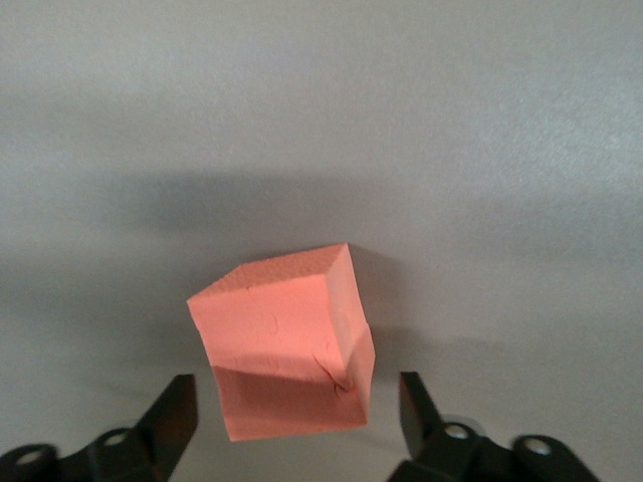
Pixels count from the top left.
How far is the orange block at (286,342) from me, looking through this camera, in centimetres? 14.6 centimetres
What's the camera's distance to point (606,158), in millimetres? 170 millimetres
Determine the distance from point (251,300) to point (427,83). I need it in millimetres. 125 millimetres
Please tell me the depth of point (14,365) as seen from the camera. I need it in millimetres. 250 millimetres
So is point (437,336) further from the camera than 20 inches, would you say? No
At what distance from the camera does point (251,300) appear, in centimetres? 14.6 centimetres
